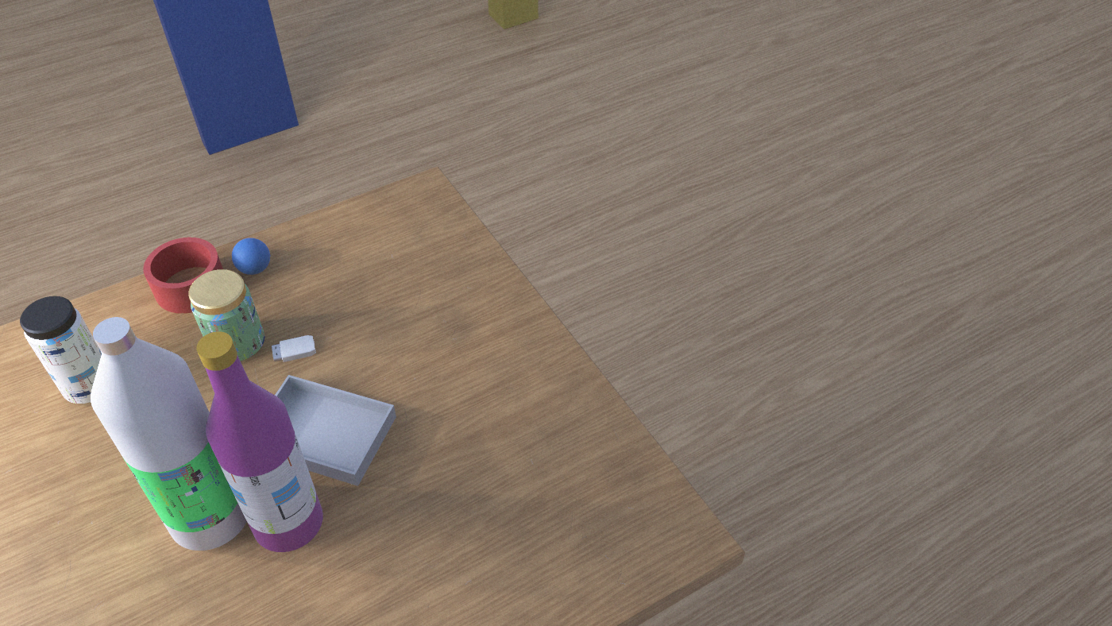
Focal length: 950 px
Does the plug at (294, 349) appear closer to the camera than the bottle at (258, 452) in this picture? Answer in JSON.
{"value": false}

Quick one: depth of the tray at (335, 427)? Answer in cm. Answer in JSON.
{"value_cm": 112.1}

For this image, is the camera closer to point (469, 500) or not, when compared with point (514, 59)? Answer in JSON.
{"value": true}

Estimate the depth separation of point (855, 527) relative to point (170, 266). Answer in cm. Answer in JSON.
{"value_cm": 55.7}

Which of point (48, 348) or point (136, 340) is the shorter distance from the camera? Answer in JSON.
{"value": "point (136, 340)"}

